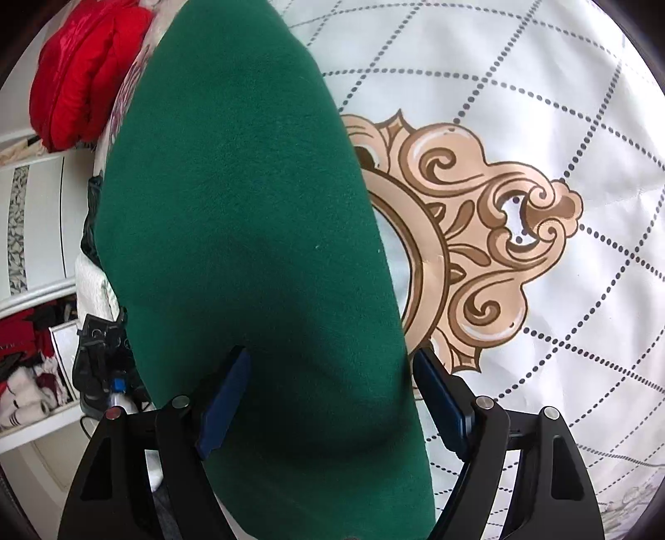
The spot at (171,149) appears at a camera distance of 12 centimeters.
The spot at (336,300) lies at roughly 11 centimeters from the camera.
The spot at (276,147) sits 11 centimeters from the camera.
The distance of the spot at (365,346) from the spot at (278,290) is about 5 centimeters.
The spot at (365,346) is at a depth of 12 centimeters.
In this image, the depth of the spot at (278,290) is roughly 12 centimeters.
